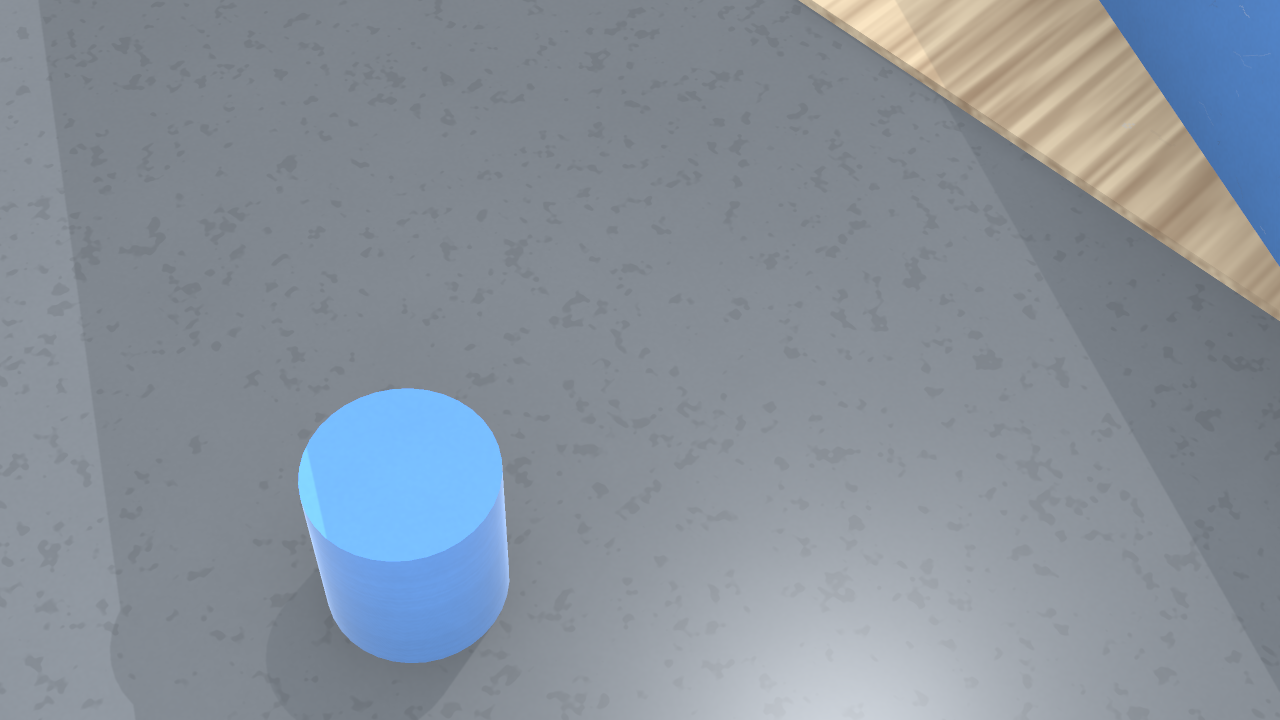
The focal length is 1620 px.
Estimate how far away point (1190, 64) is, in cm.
26.1
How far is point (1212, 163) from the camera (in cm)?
26.1
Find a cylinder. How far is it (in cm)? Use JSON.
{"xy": [408, 523], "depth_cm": 18.9}
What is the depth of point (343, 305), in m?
0.242
